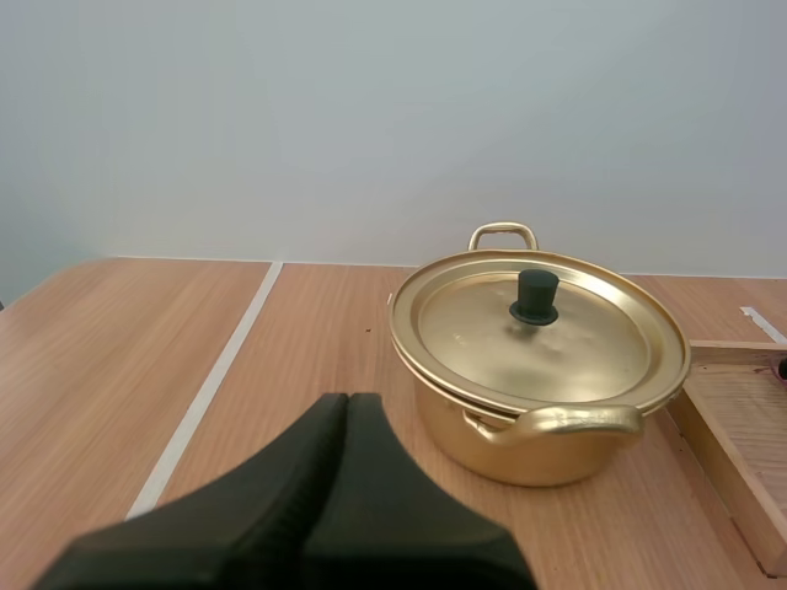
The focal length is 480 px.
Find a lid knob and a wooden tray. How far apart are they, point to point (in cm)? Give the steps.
Lid knob: at (534, 307), depth ≈ 27.1 cm
Wooden tray: at (728, 412), depth ≈ 30.9 cm
Difference in the image plane ≈ 15.5 cm
Depth difference = 30.9 - 27.1 = 3.8 cm
Straight-line distance = √(difference in the image plane² + depth difference²) = √(15.5² + 3.8²) = 16.0 cm
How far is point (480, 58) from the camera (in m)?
0.40
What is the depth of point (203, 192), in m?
0.47
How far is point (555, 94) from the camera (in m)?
0.41
